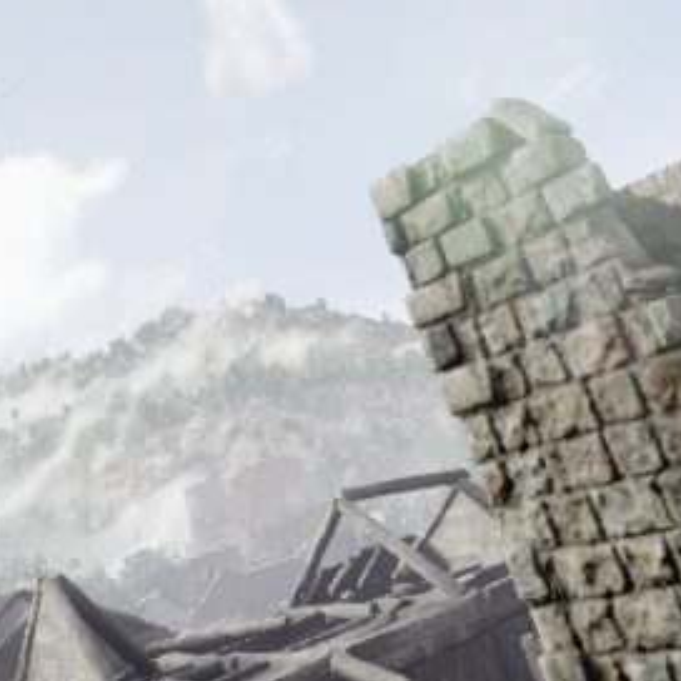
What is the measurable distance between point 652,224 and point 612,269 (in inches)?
229

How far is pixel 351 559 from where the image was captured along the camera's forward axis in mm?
28775

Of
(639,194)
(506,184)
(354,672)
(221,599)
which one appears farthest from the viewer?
(221,599)

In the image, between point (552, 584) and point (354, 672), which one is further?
point (354, 672)

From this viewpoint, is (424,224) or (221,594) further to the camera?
(221,594)

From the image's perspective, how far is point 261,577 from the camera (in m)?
74.1

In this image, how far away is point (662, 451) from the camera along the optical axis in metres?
6.92

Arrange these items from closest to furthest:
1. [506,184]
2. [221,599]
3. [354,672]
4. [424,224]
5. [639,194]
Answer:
[506,184]
[424,224]
[639,194]
[354,672]
[221,599]

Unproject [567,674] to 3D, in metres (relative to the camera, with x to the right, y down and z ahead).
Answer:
(1.83, 2.65, 7.62)

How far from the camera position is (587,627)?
7535 millimetres

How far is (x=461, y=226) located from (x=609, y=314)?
61.0 inches

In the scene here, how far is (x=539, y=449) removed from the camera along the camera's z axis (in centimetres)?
759

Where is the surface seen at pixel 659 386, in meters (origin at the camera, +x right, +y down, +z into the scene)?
(2.50, 0.28, 6.85)

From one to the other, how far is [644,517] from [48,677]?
59.8 feet

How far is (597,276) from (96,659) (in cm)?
1559

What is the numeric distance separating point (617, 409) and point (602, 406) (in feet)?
0.40

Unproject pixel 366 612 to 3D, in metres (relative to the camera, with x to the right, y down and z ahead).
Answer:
(0.59, 7.52, 25.63)

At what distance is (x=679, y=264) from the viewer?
12012 millimetres

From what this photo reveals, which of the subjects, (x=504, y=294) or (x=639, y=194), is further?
(x=639, y=194)

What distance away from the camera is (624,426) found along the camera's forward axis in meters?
7.08

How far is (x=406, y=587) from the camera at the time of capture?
27.0 m

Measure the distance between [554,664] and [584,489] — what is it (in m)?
1.51

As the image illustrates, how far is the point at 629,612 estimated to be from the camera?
287 inches
